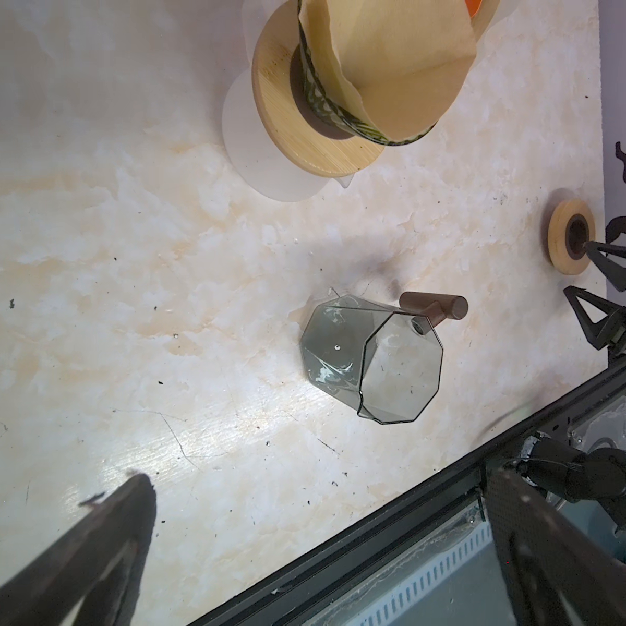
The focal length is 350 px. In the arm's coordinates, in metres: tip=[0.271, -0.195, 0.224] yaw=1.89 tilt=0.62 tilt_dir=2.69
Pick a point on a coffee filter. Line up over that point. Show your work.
Coffee filter: at (387, 65)
Where the gripper would land: (197, 357)
Gap right in the picture ≈ 0.095 m
Gap up in the picture ≈ 0.178 m
Picture right, in the arm's axes = (cos(yaw), sin(yaw)) = (cos(1.89), sin(1.89)) = (-0.314, 0.949)
Picture up, in the arm's axes = (-sin(yaw), cos(yaw)) = (-0.949, -0.314)
Move = gap right * picture right + gap up * picture up = 0.095 * (-0.314, 0.949) + 0.178 * (-0.949, -0.314) = (-0.199, 0.034) m
Target = tip + move = (0.271, -0.195) + (-0.199, 0.034) = (0.072, -0.161) m
Length of the move = sqrt((-0.199)^2 + 0.034^2) = 0.202 m
Lined up to begin with (within 0.02 m)? 0.202 >= 0.02, so no
